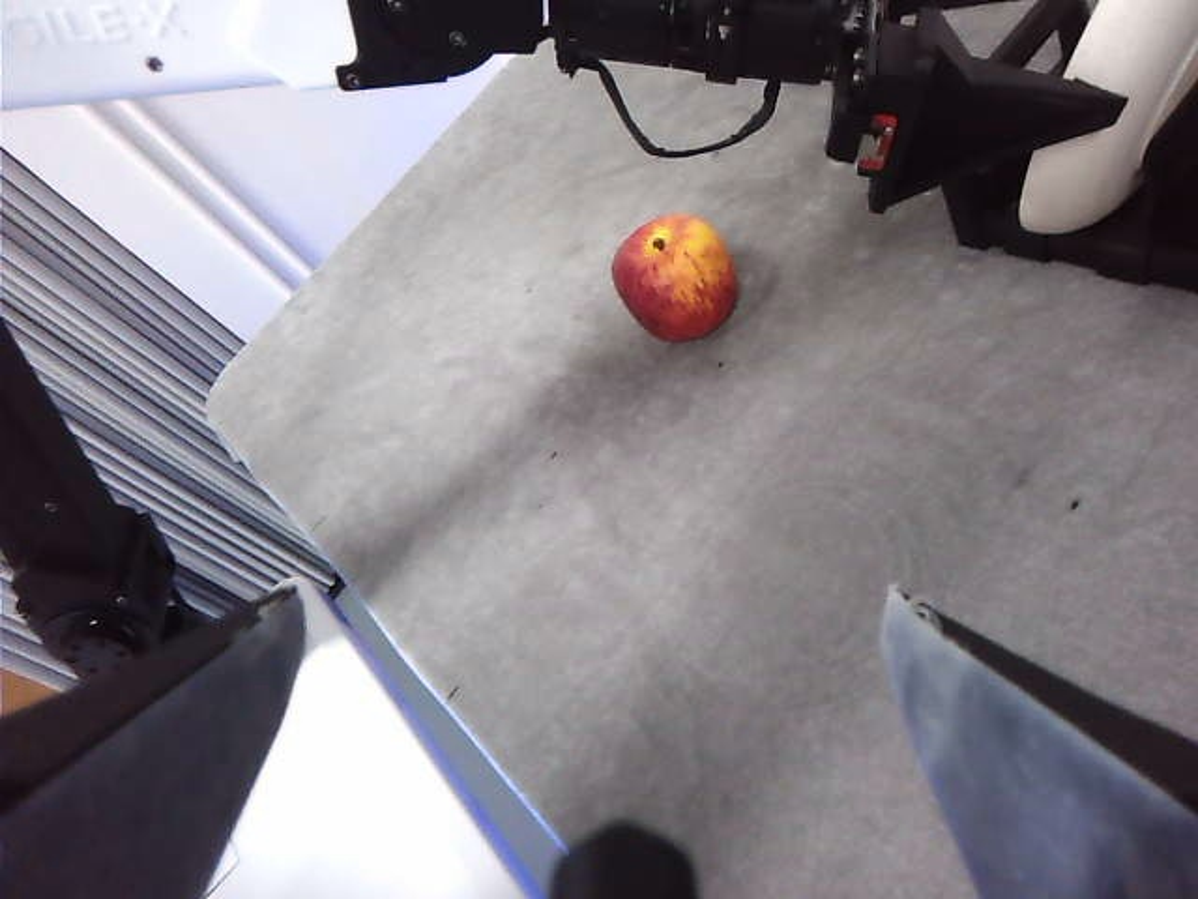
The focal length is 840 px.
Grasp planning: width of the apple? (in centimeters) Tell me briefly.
The apple: about 6.7 cm.
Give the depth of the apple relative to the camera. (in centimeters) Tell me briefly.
Roughly 49.0 cm from the viewpoint.
